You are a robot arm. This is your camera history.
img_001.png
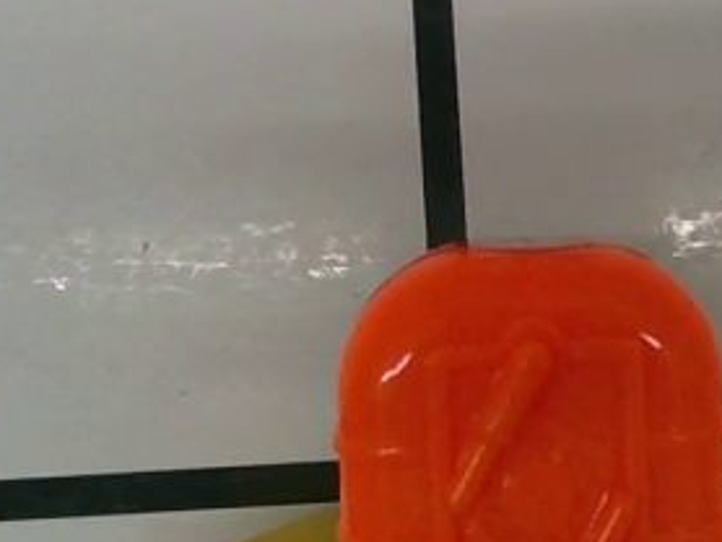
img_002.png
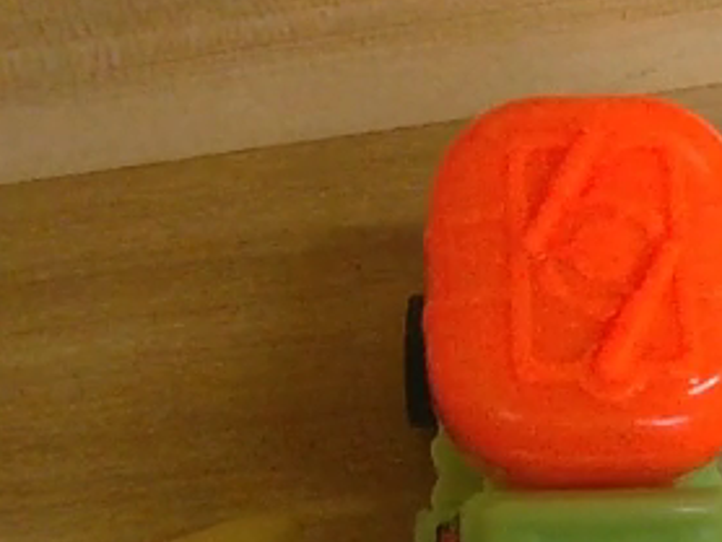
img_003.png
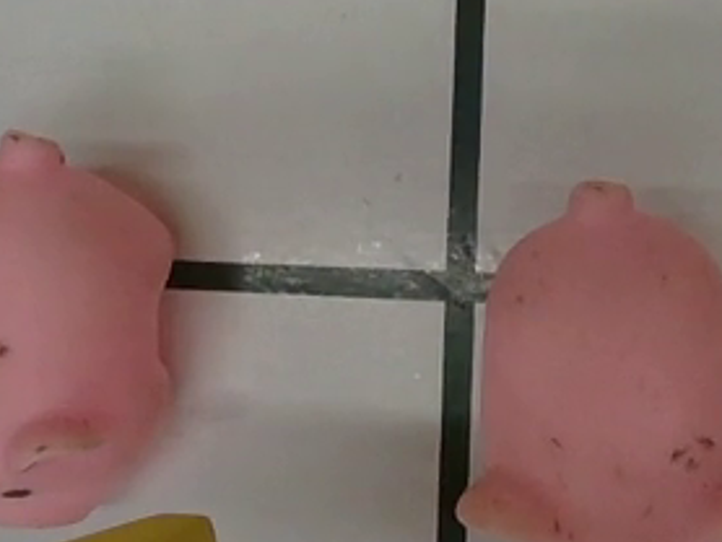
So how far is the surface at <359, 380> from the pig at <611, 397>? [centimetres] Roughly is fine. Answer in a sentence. It comes to 4 centimetres.
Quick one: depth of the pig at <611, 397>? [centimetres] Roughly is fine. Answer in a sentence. It's about 11 centimetres away.
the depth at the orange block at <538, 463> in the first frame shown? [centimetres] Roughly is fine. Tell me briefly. Somewhere near 7 centimetres.
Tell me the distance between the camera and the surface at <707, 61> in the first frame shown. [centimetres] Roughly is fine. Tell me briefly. 10 centimetres or so.
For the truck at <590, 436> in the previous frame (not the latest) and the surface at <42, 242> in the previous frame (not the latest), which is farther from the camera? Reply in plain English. The surface at <42, 242> in the previous frame (not the latest), by depth.
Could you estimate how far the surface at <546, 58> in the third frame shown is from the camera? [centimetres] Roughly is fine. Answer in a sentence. It's 13 centimetres away.
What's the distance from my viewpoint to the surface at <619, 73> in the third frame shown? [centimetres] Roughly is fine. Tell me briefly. 13 centimetres or so.
